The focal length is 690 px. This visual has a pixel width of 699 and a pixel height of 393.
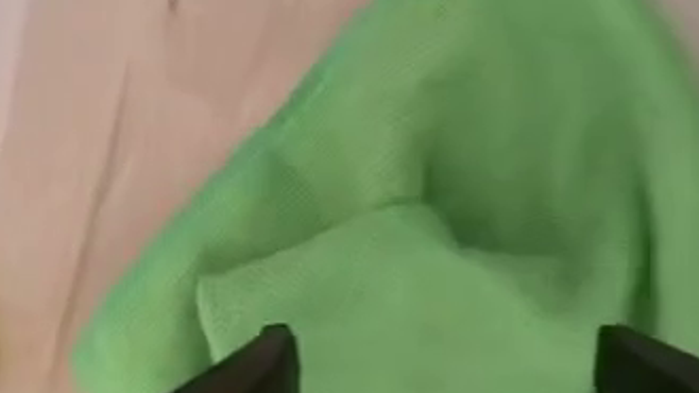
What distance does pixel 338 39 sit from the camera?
22.0 centimetres

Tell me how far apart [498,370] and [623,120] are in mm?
77

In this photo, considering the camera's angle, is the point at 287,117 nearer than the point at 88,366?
Yes

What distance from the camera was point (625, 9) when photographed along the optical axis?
0.178 meters

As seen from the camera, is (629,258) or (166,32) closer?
(629,258)

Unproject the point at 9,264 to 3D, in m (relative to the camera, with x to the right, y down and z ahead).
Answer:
(-0.142, 0.029, 0.294)

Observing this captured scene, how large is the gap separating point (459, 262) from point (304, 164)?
6.0 centimetres

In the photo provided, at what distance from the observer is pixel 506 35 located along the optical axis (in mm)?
191

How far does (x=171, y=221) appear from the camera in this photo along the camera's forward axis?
243mm

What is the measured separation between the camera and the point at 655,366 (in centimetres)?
8.4

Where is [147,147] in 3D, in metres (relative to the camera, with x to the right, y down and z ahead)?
(-0.075, -0.018, 0.262)

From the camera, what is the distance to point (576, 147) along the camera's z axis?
7.69 inches

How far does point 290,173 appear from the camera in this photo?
219 millimetres

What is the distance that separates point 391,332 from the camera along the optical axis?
0.196 meters

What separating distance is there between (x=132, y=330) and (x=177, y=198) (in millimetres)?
51

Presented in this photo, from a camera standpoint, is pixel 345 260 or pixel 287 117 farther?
pixel 287 117

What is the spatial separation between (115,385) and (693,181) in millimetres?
207
